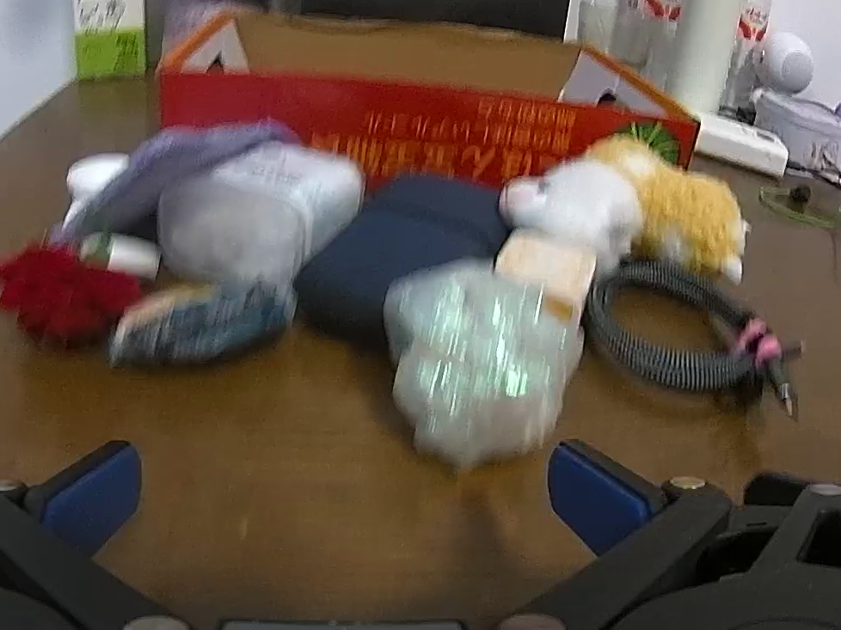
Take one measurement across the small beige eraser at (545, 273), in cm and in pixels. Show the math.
Real span ≈ 3.8 cm
Opposite edges: (497, 258), (589, 287)
Span in the image = √((589 - 497)² + (287 - 258)²) = 96 px
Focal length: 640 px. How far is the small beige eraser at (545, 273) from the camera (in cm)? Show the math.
Distance = focal length × real span / span in the image = 640 × 3.8 / 96 = 25.3 cm
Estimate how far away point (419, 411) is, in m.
0.190
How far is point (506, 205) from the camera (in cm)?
29.6
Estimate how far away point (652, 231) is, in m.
0.302
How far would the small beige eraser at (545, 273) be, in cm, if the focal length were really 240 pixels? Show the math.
Distance = focal length × real span / span in the image = 240 × 3.8 / 96 = 9.5 cm
